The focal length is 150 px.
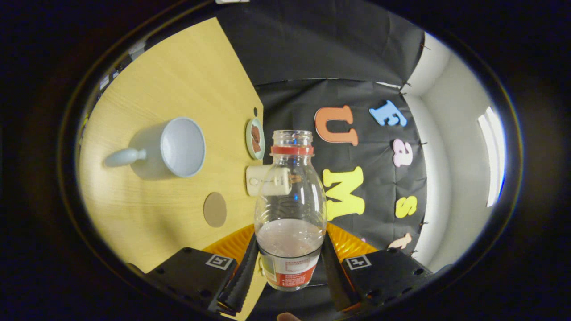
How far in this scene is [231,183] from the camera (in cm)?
43.9

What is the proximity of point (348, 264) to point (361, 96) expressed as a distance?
1.361 metres

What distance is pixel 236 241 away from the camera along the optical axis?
0.323ft

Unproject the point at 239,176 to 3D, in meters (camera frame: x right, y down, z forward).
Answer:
(-0.180, 0.042, 0.501)

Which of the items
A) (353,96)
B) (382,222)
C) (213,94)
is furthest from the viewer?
(353,96)

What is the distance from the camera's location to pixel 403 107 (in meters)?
1.055

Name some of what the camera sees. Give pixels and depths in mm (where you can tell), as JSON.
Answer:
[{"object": "cup", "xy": [171, 148]}, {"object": "little green plate", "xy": [255, 138], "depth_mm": 638}, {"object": "worktop", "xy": [169, 80]}, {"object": "clear bottle", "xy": [290, 209]}]

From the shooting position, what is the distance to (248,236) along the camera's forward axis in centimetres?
11.0

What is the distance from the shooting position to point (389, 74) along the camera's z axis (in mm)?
898

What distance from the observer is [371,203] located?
858mm

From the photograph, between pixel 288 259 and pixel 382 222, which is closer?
pixel 288 259

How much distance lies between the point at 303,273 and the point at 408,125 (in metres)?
1.562

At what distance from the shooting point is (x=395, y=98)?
107.2cm

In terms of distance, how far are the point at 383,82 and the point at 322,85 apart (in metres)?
0.758

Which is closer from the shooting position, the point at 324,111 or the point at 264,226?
the point at 264,226

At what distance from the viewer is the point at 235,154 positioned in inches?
19.51

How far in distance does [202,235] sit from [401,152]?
1.348 meters

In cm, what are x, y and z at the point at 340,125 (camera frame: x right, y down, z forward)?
(36.0, -32.9, 95.6)
